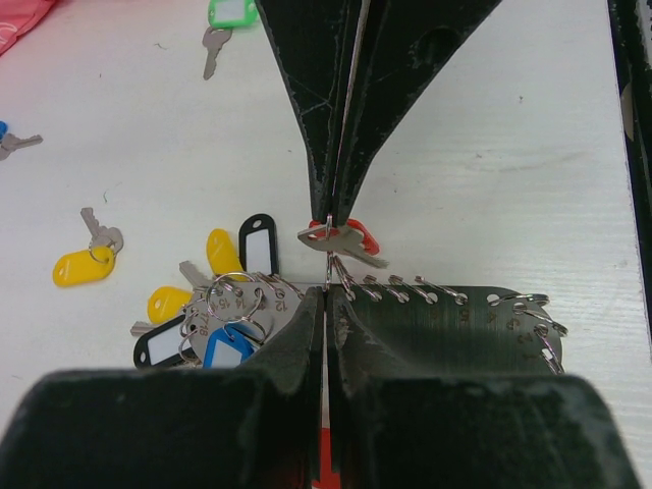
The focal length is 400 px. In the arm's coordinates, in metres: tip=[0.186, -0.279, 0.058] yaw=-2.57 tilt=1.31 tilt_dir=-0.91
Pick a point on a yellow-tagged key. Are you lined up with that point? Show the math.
Yellow-tagged key: at (75, 269)
Spot straight below the gripper: (358, 320)
Gap right in the picture ≈ -0.179 m
Gap up in the picture ≈ 0.044 m
Picture right, in the arm's axes = (cos(yaw), sin(yaw)) = (cos(-2.57), sin(-2.57)) = (-0.841, -0.541)
Picture up, in the arm's axes = (-sin(yaw), cos(yaw)) = (0.541, -0.841)
Move = gap right × picture right + gap up × picture up = -0.179 × (-0.841, -0.541) + 0.044 × (0.541, -0.841) = (0.174, 0.060) m
Target = tip + move = (0.186, -0.279) + (0.174, 0.060) = (0.360, -0.219) m
Distance to move = √(0.174² + 0.060²) = 0.184 m
Lined up (within 0.02 m)? 0.184 ≥ 0.02, so no
